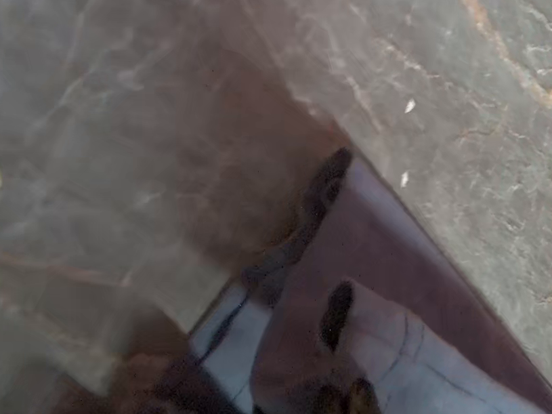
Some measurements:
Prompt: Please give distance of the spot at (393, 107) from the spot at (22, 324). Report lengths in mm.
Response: 138 mm

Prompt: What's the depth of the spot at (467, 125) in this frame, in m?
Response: 0.202 m

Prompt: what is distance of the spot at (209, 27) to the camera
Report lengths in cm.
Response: 14.7 cm

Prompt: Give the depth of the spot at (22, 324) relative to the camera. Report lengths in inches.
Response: 5.1 in

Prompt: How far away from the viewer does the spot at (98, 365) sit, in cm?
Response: 13.9 cm

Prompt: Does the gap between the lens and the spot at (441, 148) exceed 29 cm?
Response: no

